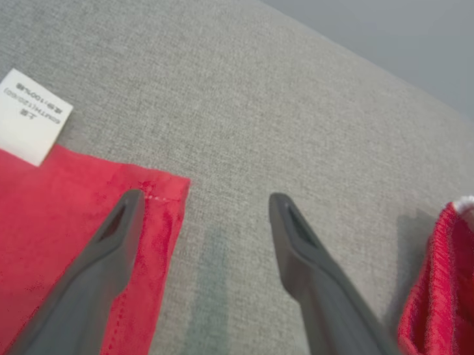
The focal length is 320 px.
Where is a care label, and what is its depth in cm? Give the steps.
Location: (21, 117)
Edges: (1, 149), (41, 86)
Size in pixels = √((41 - 1)² + (149 - 86)²) = 75 px
Actual size ≈ 2.9 cm
Depth = focal length × actual size / size in pixels = 320 × 2.9 / 75 = 12.4 cm
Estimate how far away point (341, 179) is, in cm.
17.9
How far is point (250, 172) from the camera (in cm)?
15.6
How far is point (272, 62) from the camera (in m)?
0.206
